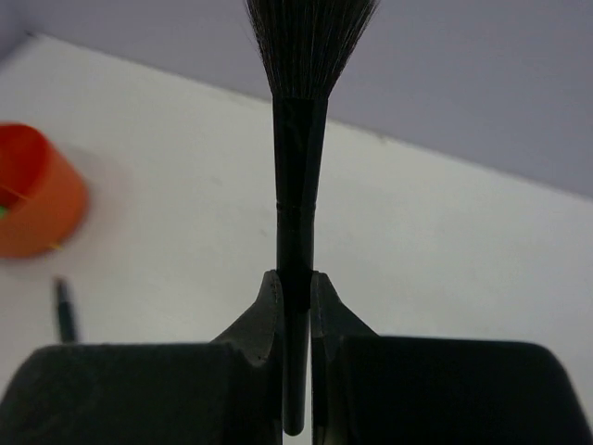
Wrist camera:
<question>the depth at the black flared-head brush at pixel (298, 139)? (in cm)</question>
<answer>12</answer>
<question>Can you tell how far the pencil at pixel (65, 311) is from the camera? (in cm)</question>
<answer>43</answer>
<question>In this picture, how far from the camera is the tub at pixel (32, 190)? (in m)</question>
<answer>0.42</answer>
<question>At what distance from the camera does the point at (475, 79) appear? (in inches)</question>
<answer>16</answer>
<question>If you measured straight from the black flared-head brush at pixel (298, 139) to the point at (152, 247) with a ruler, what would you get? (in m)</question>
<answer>0.40</answer>
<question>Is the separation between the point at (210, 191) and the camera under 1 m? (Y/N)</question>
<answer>Y</answer>
